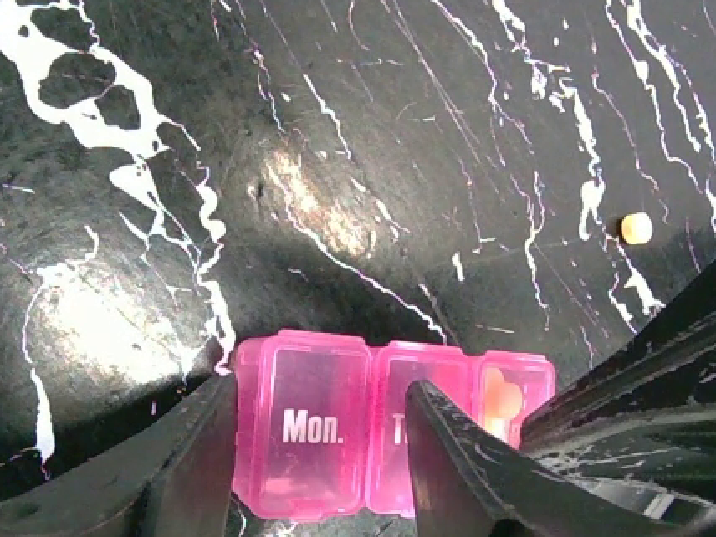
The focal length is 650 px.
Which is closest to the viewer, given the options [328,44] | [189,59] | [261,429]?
[261,429]

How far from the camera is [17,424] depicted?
128 mm

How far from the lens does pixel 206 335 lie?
15.1cm

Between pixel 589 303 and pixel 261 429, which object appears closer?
pixel 261 429

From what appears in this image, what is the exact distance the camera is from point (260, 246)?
0.526 feet

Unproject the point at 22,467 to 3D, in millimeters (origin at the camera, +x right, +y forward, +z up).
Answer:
(-69, 128, -41)

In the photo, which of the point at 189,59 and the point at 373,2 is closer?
the point at 189,59

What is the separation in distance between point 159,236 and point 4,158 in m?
0.036

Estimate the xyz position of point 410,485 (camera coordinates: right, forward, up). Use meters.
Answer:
(0.012, 0.147, -0.050)

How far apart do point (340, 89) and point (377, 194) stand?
0.030 metres

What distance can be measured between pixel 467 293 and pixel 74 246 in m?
0.108

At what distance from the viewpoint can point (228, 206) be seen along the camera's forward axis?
157 millimetres

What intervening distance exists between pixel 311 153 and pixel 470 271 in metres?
0.059

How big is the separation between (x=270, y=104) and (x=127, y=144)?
0.038 m

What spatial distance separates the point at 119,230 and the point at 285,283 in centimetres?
4.2

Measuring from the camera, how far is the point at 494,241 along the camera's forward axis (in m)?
0.199

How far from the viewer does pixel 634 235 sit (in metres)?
0.229

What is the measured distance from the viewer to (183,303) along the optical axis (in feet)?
0.489

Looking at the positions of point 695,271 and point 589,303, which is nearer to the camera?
point 589,303

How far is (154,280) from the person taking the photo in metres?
0.146

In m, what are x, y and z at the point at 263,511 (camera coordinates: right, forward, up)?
(-0.019, 0.130, -0.050)

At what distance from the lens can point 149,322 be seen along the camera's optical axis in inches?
5.69

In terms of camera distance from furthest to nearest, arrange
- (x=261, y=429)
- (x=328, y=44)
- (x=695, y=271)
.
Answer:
(x=695, y=271)
(x=328, y=44)
(x=261, y=429)
